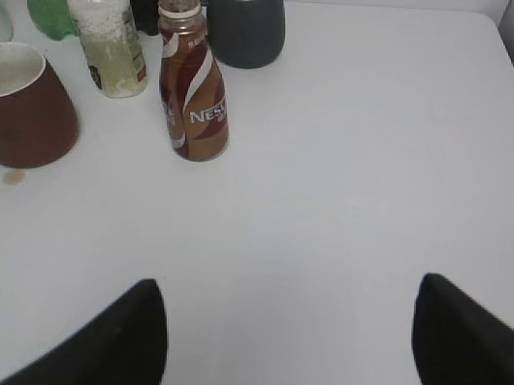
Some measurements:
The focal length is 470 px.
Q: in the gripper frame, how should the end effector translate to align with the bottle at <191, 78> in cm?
To face the bottle at <191, 78> head-on, the hand should translate 7.7 centimetres left and 1.4 centimetres up.
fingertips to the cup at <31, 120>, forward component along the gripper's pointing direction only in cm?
Along the gripper's pointing direction, the cup at <31, 120> lies ahead of the fingertips by 30.7 centimetres.
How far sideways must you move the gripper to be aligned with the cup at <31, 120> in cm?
The left-right offset of the cup at <31, 120> with respect to the end effector is 21.4 centimetres left.
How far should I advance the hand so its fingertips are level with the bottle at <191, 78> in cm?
The axial distance from the jaws to the bottle at <191, 78> is 30.1 centimetres.
